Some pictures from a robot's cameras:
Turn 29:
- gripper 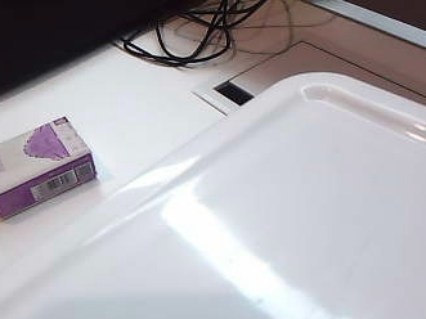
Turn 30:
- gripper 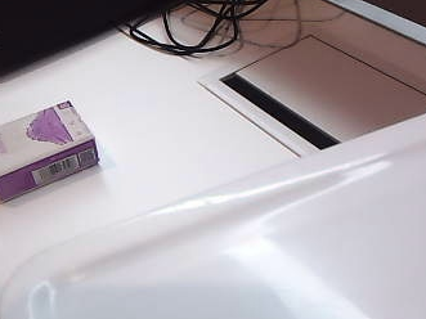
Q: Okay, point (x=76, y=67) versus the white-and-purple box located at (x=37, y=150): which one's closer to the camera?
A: the white-and-purple box located at (x=37, y=150)
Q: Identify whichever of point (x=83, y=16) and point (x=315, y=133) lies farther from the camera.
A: point (x=83, y=16)
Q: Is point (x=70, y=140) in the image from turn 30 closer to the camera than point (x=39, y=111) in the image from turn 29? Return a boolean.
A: true
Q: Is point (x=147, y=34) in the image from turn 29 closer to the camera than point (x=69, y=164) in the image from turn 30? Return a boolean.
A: false
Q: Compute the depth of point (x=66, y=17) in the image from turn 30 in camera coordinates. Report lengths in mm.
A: roughly 535 millimetres
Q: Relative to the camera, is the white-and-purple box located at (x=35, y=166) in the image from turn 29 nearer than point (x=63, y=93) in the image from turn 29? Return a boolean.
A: true
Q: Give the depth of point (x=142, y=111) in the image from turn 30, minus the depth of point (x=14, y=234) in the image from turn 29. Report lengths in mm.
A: 76 millimetres
